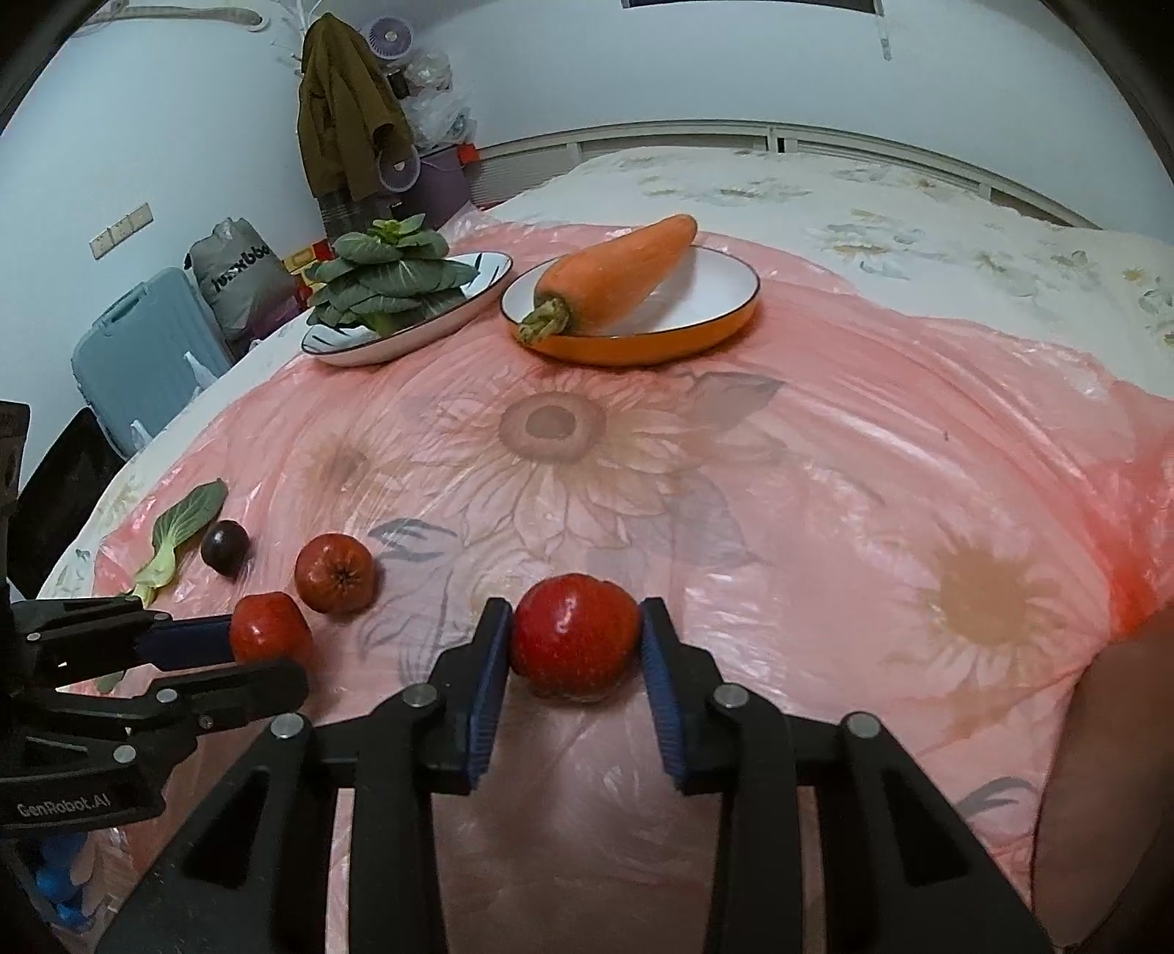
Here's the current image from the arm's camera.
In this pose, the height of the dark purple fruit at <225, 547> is 18mm.
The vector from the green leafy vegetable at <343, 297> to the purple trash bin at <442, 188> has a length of 1792mm.
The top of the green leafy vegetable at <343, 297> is 51mm above the table.
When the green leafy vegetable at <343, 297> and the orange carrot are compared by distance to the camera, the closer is the orange carrot.
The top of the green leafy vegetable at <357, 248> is 80mm above the table.
